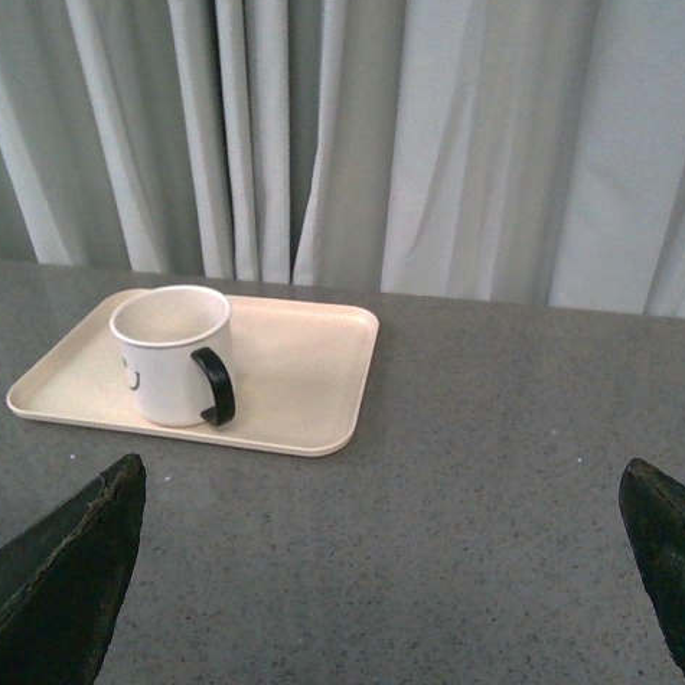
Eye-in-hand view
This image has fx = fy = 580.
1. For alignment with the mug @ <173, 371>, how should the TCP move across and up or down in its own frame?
Left by 13.3 cm, down by 16.7 cm.
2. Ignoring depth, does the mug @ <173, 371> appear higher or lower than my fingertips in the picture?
Higher.
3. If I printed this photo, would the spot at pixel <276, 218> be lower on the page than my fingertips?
No.
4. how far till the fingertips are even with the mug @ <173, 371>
29.3 cm.
